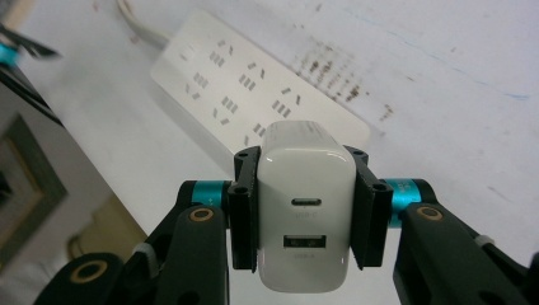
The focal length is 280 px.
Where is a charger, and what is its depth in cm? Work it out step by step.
Pixel: (305, 165)
Edge pixels: (259, 207), (351, 207)
Apparent span = 351 - 259 = 92 px
True span ≈ 2.8 cm
Depth = focal length * true span / apparent span = 280 * 2.8 / 92 = 8.5 cm
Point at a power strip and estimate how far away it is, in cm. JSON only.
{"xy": [223, 81], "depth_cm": 25.5}
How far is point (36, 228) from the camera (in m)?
1.257
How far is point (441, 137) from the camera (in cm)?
21.4
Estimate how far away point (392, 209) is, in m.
0.081
